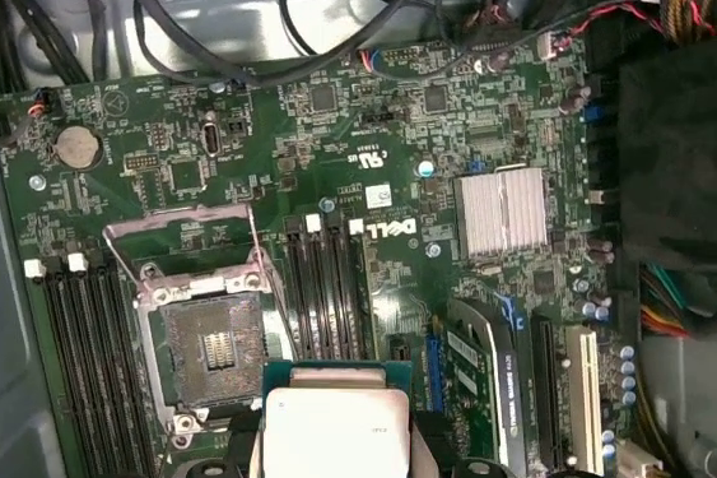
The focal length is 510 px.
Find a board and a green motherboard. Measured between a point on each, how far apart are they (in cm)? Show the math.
Board: pixel (355, 145), depth ≈ 26.3 cm
Green motherboard: pixel (341, 171), depth ≈ 26.4 cm
Offset in the image plane ≈ 1.5 cm
Depth offset = 26.4 - 26.3 = 0.1 cm
Total distance = sqrt(offset in the image plane^2 + depth offset^2) = sqrt(1.5^2 + 0.1^2) = 1.5 cm
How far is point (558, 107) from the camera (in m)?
0.271
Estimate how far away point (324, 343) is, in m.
0.273
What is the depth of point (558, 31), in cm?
26.5
